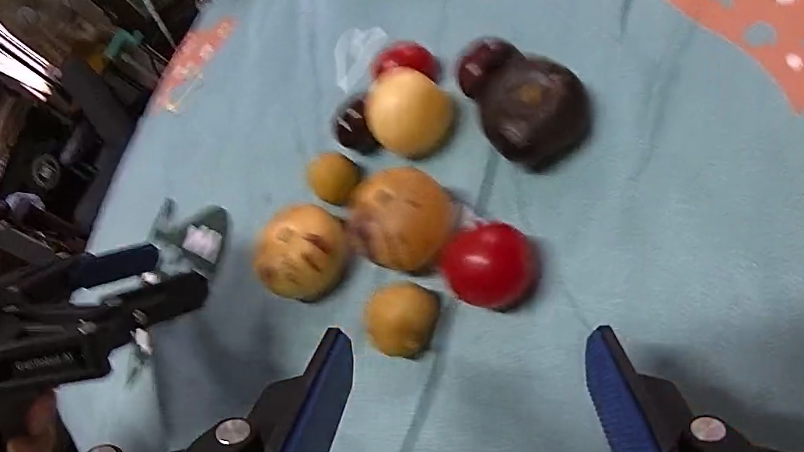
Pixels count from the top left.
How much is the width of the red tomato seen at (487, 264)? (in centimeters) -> 3.1 cm
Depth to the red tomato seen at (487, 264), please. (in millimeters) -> 155 mm
